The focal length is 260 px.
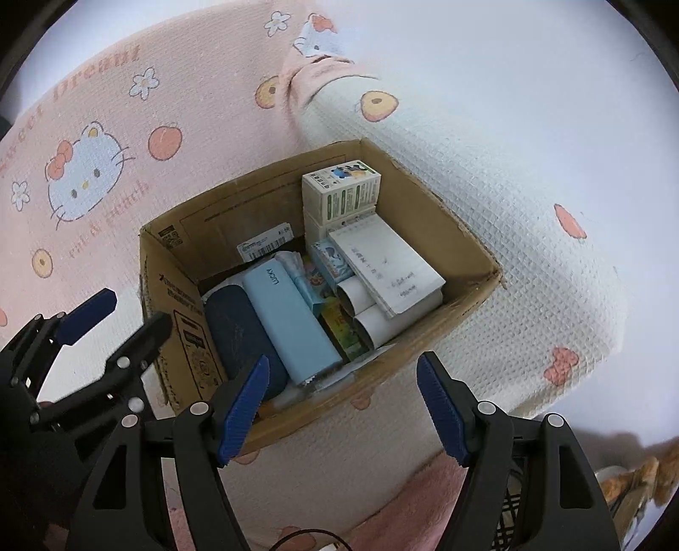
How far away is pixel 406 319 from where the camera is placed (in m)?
0.288

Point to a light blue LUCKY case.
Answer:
(292,322)

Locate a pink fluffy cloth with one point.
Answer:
[403, 509]

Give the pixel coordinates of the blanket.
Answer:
[530,254]

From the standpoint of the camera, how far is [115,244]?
1.345 feet

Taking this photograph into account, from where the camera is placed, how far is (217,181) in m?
0.466

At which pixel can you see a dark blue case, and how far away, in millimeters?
(241, 331), 330 millimeters

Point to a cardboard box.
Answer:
(462,237)

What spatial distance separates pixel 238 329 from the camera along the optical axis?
33.1cm

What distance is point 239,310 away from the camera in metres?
0.344

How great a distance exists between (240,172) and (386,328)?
0.424m

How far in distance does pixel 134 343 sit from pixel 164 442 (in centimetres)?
5.8

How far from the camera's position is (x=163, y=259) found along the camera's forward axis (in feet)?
0.907

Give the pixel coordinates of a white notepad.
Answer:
[386, 263]

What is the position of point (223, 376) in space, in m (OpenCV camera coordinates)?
(-0.142, 0.117, 0.291)

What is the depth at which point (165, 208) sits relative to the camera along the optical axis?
44.2 centimetres

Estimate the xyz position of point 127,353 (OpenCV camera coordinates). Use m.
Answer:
(-0.097, 0.033, 0.089)

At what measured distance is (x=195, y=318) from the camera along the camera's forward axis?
0.302 metres
